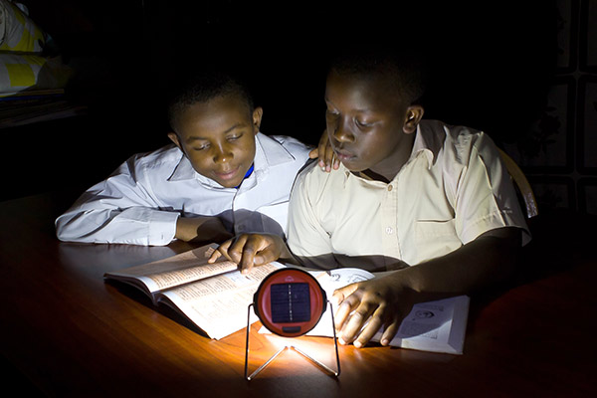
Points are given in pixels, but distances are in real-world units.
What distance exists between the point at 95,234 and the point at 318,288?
90 centimetres

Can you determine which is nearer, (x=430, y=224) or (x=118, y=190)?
(x=430, y=224)

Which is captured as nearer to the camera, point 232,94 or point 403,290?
point 403,290

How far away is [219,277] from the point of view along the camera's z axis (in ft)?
3.95

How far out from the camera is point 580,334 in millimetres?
953

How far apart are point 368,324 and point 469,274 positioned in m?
0.29

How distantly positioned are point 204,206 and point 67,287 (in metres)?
0.64

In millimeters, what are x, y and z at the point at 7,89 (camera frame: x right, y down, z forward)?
(-1468, -555, 2803)

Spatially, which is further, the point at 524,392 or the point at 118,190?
the point at 118,190

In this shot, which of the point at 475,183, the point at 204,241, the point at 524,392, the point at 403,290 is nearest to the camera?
the point at 524,392

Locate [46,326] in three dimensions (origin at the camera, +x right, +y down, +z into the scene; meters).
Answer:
(-0.50, 0.26, 1.11)

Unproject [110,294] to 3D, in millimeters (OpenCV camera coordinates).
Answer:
(-416, 211, 1232)

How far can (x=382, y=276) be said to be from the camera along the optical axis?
1.12 metres

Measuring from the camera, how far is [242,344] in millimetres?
993

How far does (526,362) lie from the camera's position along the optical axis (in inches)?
35.0

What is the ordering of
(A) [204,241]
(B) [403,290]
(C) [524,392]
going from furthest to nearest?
(A) [204,241] > (B) [403,290] > (C) [524,392]

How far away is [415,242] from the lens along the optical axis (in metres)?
1.42

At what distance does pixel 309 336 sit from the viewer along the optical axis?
1001 millimetres

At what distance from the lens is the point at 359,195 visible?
4.81ft

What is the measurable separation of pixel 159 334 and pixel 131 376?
5.2 inches

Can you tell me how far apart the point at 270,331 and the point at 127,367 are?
0.82ft

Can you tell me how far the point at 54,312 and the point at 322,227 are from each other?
0.70m

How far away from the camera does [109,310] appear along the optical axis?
3.80ft
